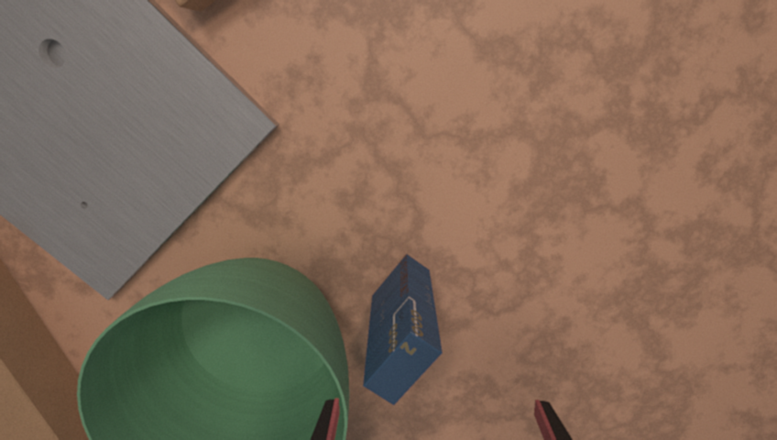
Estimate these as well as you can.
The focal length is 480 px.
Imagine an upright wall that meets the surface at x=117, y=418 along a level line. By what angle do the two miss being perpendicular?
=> Approx. 86°.
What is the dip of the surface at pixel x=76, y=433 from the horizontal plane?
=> Approx. 90°.
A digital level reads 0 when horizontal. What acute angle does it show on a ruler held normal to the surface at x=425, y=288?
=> Approx. 0°.
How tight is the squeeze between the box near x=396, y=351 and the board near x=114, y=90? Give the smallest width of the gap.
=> Approx. 10.3 centimeters.
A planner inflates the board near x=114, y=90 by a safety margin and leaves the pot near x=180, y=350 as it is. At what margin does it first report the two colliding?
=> Approx. 2.4 centimeters.
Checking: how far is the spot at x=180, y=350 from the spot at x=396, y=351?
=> Approx. 16.4 centimeters.
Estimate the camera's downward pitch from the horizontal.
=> Approx. 71°.
